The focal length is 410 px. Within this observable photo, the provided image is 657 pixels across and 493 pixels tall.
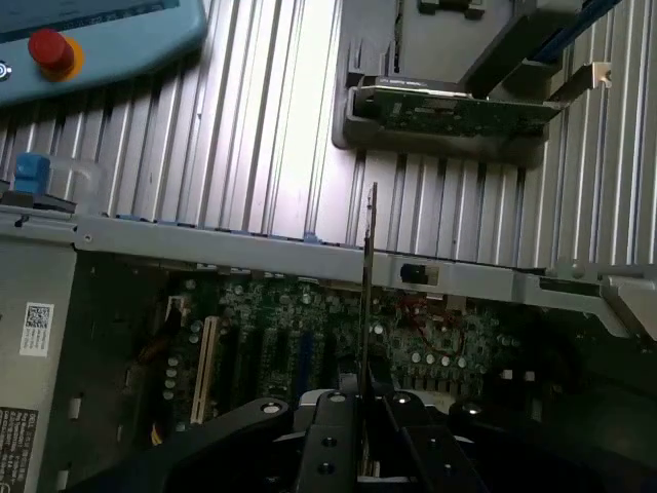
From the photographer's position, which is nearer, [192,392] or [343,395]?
[343,395]

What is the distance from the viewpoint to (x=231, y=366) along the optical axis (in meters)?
0.339

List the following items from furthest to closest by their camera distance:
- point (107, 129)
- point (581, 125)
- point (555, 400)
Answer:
1. point (581, 125)
2. point (107, 129)
3. point (555, 400)

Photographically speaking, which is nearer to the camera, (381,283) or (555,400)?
(381,283)

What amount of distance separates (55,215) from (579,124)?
45.1 cm

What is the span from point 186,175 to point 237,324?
0.143m

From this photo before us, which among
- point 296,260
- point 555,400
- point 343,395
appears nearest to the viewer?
point 343,395

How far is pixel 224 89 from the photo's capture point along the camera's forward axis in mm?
376

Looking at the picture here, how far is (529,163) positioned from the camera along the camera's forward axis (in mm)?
393

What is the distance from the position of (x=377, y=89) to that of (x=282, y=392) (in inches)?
10.20

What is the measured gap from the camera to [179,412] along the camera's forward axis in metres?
0.334

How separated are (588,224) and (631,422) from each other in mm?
206

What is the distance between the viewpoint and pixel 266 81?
38.1cm

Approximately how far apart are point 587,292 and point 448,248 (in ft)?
0.510

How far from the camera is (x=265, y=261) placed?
0.661 ft

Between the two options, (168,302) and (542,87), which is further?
(542,87)

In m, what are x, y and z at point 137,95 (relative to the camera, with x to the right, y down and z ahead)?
(-0.176, -0.144, 0.370)

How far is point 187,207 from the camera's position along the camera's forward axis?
363 millimetres

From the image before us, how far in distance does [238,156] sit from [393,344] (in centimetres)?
22.0

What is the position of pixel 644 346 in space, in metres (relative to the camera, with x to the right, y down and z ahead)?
(0.187, 0.057, 0.237)

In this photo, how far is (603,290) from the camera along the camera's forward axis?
229 millimetres

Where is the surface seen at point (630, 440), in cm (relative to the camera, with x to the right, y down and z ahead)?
(18.8, 11.7, 24.8)

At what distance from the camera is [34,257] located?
0.197 meters
